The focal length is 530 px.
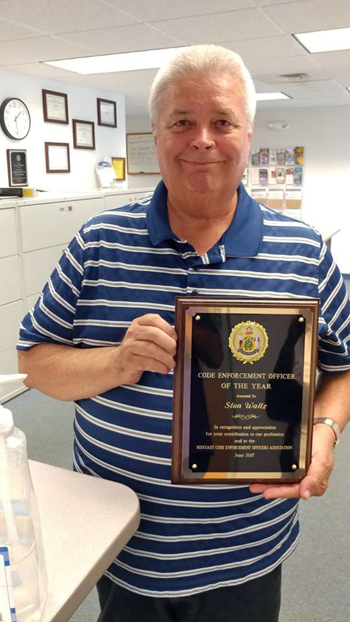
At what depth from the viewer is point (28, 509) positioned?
2.17ft

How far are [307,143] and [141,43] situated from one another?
4.87 m

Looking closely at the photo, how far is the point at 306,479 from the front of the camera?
0.92 meters

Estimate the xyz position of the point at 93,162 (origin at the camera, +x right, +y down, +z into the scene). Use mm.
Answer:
(-885, -1611, 5719)

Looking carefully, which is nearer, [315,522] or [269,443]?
[269,443]

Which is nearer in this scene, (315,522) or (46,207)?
(315,522)

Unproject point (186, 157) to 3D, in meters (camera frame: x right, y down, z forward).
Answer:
(0.02, -0.31, 1.05)

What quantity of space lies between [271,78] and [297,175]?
305 centimetres

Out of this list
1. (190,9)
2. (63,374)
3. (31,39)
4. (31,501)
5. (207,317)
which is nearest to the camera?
(31,501)

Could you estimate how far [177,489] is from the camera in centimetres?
104

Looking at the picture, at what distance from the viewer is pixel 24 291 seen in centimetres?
391

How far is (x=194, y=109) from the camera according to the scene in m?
1.03

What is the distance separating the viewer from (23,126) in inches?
181

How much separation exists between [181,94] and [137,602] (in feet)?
3.44

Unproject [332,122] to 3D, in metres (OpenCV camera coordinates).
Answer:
(2.32, -2.78, 7.75)

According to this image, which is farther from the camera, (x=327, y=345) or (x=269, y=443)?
(x=327, y=345)

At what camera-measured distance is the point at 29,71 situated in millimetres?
4469

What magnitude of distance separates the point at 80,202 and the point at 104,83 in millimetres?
1650

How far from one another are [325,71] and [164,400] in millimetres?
4839

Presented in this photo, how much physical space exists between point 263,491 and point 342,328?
0.40 metres

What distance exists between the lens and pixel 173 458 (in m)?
0.90

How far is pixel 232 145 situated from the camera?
3.44 ft

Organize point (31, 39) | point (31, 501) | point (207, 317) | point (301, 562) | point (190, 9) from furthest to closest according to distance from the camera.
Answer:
1. point (31, 39)
2. point (190, 9)
3. point (301, 562)
4. point (207, 317)
5. point (31, 501)
